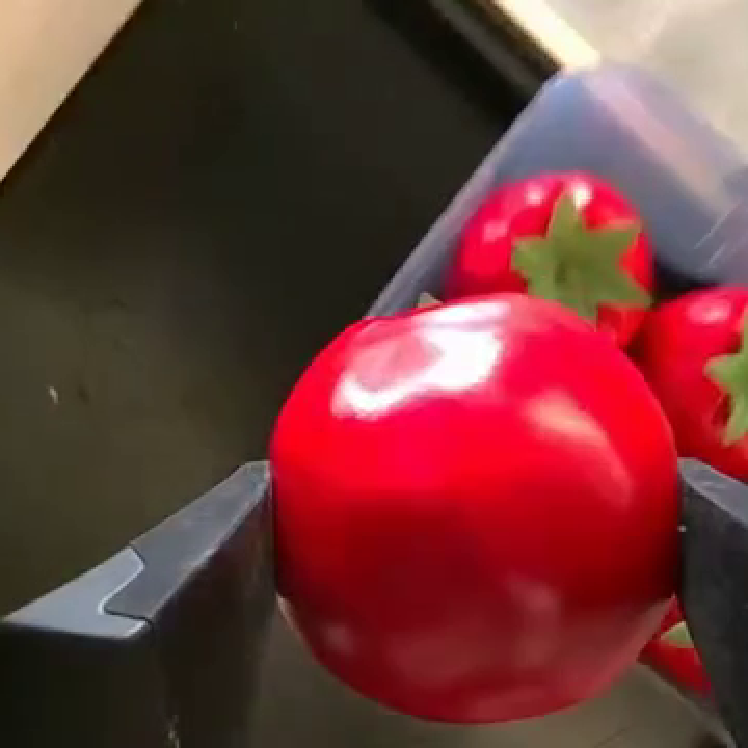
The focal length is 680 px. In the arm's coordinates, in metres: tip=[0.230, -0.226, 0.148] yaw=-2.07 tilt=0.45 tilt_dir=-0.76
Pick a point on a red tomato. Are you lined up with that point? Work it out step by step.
Red tomato: at (472, 499)
Spot straight below the gripper: (490, 489)
Gap right in the picture ≈ -0.007 m
Gap up in the picture ≈ 0.001 m
Picture right, in the arm's axes = (cos(yaw), sin(yaw)) = (cos(-2.07), sin(-2.07)) = (-0.479, -0.878)
Picture up, in the arm's axes = (-sin(yaw), cos(yaw)) = (0.878, -0.479)
Move = gap right × picture right + gap up × picture up = -0.007 × (-0.479, -0.878) + 0.001 × (0.878, -0.479) = (0.004, 0.006) m
Target = tip + move = (0.230, -0.226) + (0.004, 0.006) = (0.234, -0.220) m
Distance to move = √(0.004² + 0.006²) = 0.007 m
Lined up (within 0.02 m)? 0.007 < 0.02, so yes
